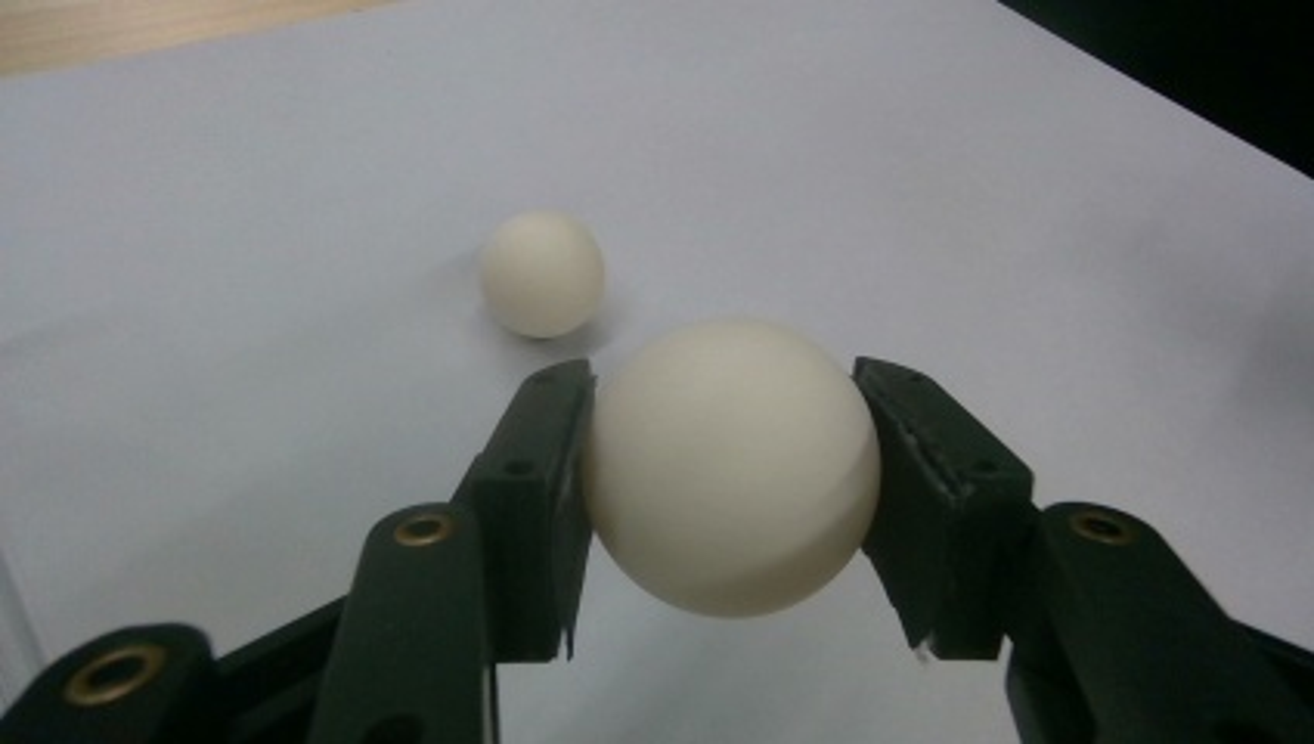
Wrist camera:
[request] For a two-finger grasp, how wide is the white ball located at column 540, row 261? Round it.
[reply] 4 cm
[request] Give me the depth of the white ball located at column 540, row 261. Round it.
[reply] 20 cm
